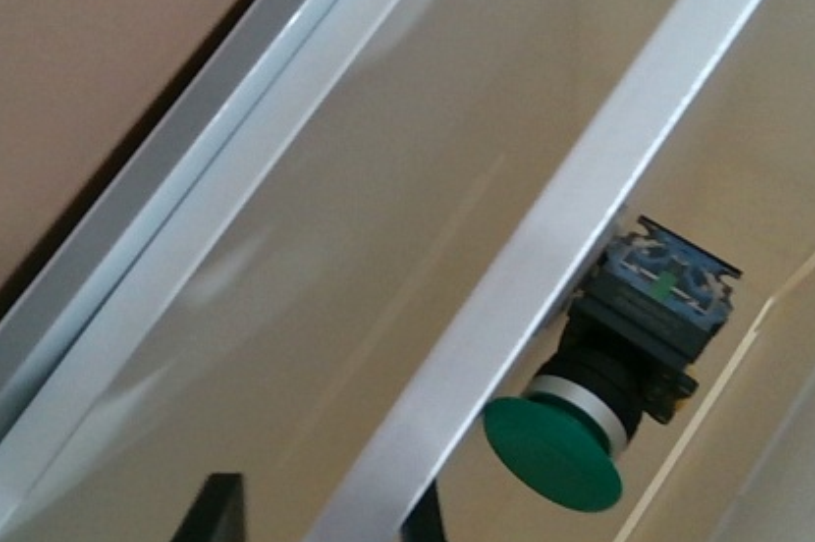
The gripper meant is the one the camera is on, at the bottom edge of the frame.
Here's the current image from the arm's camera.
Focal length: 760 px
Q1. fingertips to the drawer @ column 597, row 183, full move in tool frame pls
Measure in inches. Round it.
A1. Right: 2 inches, up: 3 inches and back: 1 inch

